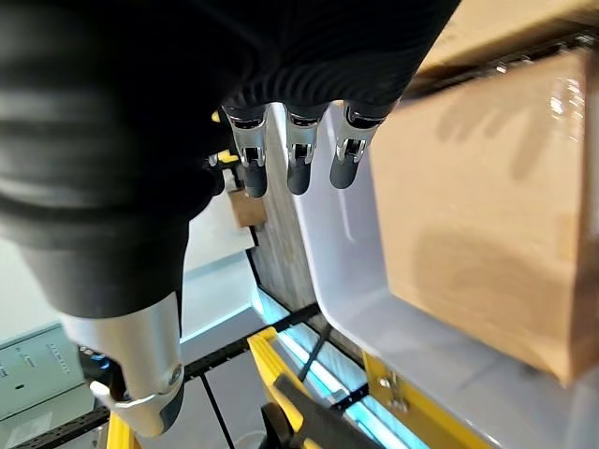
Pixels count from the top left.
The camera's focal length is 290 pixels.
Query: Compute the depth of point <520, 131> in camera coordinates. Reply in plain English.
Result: The camera is 25.4 cm from point <520, 131>.
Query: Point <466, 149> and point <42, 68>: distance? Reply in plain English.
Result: Best guess: 35.0 cm.
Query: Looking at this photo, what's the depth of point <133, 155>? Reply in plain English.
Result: Estimated at 5.0 cm.
